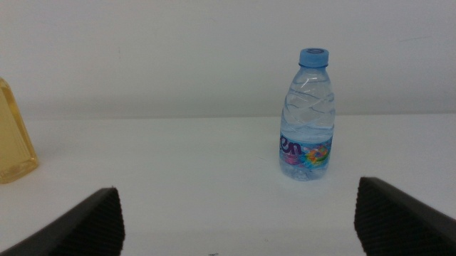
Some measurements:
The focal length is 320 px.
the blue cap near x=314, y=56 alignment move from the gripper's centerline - Right: 8.9 centimetres; up: 2.5 centimetres
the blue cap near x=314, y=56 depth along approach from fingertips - 26.3 centimetres
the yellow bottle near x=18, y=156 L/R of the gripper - Left
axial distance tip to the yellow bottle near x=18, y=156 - 30.7 centimetres
